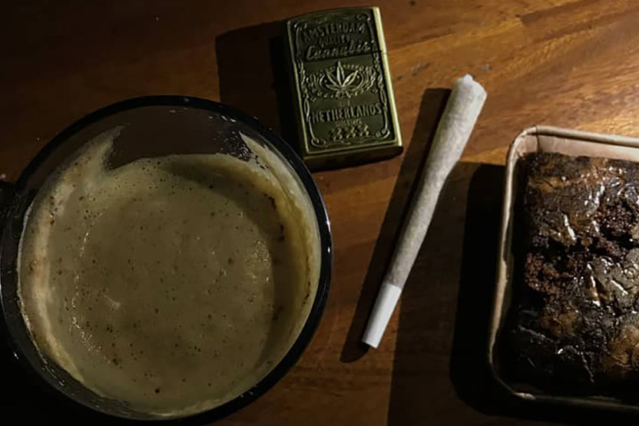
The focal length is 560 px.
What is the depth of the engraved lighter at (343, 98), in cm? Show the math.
Edges: (328, 9), (353, 164)
Real span ≈ 5.8 cm
Apparent span = √((353 - 328)² + (164 - 9)²) = 157 px
Distance = focal length × real span / apparent span = 560 × 5.8 / 157 = 20.7 cm
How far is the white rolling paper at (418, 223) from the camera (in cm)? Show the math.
Edges: (475, 80), (366, 347)
Real span ≈ 10.7 cm
Apparent span = √((475 - 366)² + (347 - 80)²) = 288 px
Distance = focal length × real span / apparent span = 560 × 10.7 / 288 = 20.8 cm
